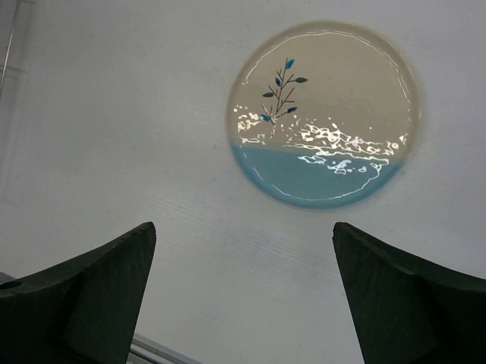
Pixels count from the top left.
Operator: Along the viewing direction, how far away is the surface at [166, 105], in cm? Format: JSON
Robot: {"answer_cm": 37}
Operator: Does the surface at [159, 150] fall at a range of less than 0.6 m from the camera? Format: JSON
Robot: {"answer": true}
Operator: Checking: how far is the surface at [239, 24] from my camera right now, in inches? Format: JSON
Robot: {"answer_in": 14}
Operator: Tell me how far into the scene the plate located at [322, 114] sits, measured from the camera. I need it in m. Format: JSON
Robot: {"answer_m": 0.33}
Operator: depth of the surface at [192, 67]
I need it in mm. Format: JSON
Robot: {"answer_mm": 366}
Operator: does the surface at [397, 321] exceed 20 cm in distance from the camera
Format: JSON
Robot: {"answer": false}
